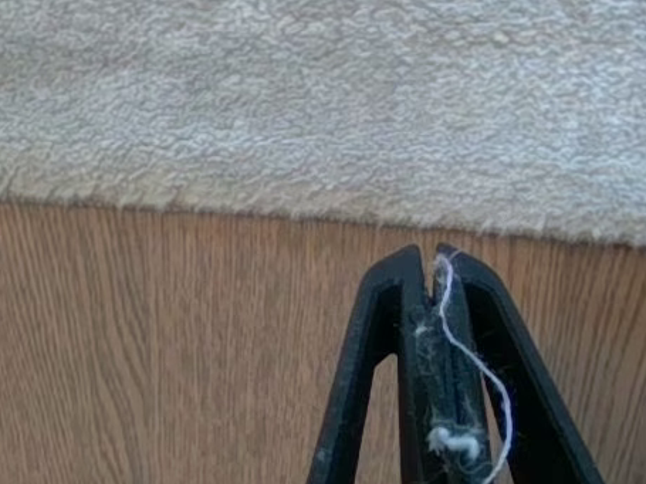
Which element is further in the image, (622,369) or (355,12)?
(622,369)

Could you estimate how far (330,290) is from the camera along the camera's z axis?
453mm

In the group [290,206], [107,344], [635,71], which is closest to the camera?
[635,71]

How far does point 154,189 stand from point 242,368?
0.103 meters

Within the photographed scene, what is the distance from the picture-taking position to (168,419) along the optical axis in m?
0.479

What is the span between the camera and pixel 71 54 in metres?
0.412

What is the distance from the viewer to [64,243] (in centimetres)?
45.0

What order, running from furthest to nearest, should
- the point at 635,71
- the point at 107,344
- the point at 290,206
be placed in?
the point at 107,344 → the point at 290,206 → the point at 635,71

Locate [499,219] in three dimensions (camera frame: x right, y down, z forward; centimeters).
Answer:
(8.0, -1.0, 42.0)

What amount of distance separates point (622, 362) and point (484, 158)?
13.4cm

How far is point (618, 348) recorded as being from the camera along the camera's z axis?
1.497ft

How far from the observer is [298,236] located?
444mm

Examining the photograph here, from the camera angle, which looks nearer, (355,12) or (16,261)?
(355,12)

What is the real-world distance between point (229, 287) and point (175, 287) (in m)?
0.026

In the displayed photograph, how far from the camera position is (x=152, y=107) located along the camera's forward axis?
16.41 inches

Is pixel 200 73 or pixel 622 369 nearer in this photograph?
pixel 200 73

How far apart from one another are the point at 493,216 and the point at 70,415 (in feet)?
0.794

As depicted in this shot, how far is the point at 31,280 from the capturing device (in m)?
0.457

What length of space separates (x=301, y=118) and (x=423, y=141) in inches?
2.17

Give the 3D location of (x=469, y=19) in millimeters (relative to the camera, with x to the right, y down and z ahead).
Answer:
(63, -94, 400)

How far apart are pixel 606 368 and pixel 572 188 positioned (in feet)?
0.347

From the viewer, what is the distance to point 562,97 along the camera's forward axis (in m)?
0.405

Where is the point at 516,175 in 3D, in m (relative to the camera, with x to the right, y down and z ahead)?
(0.087, -0.029, 0.414)
